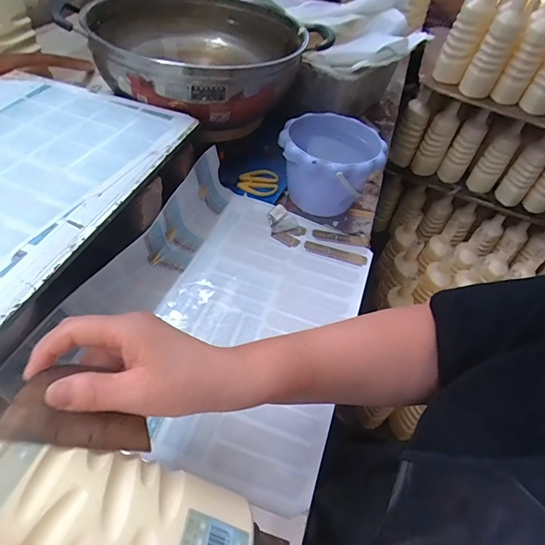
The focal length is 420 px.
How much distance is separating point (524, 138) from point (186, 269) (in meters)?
1.081

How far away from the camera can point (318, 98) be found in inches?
30.65

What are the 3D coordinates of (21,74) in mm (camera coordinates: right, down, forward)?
(-361, -285, 596)

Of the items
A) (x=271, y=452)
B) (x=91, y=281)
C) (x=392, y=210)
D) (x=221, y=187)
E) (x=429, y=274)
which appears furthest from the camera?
(x=392, y=210)

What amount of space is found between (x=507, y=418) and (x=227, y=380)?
17.4cm

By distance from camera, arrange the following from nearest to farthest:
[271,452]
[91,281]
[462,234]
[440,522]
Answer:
[440,522] → [271,452] → [91,281] → [462,234]

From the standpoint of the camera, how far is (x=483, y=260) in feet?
3.713

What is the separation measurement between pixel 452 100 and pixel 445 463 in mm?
1101

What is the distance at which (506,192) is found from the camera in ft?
4.049

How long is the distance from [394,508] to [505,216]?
123.8cm

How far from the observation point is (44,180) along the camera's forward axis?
44.7cm

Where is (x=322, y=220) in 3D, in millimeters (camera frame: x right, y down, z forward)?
(78, -82, 652)

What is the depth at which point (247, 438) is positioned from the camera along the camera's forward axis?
16.25 inches

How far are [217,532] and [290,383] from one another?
0.343 ft

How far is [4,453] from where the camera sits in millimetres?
231

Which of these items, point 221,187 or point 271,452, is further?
point 221,187

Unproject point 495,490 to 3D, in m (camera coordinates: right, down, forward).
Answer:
(0.120, 0.117, 0.224)

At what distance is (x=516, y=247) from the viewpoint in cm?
132.5

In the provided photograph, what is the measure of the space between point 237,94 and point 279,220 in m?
0.186

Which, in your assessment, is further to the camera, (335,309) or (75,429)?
(335,309)

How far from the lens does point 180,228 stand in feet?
1.878

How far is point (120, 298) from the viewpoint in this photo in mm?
488

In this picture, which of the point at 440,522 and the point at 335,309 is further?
the point at 335,309
